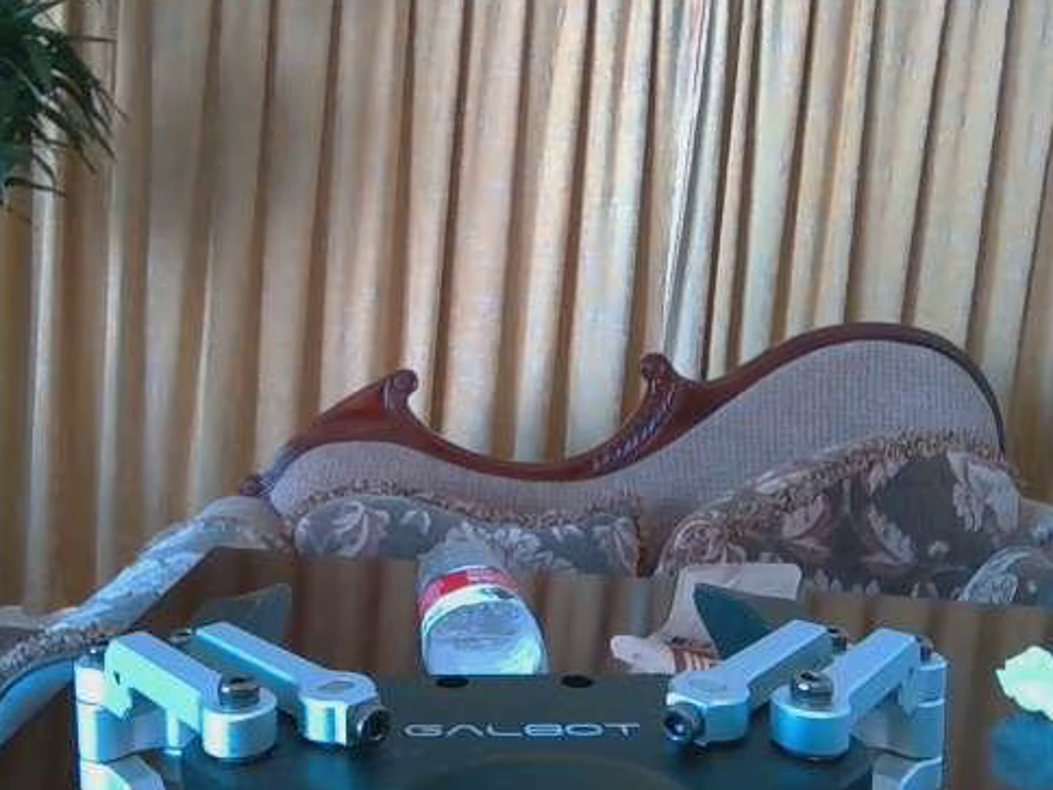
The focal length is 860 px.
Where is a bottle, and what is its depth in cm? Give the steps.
Location: (479, 630)
Edges: (418, 607), (525, 607)
Apparent size = 525 - 418 = 107 px
Real size: about 6.3 cm
Distance = focal length * real size / apparent size = 860 * 6.3 / 107 = 50.6 cm
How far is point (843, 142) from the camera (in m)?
2.409
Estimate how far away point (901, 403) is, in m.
1.835
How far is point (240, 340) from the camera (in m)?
2.443
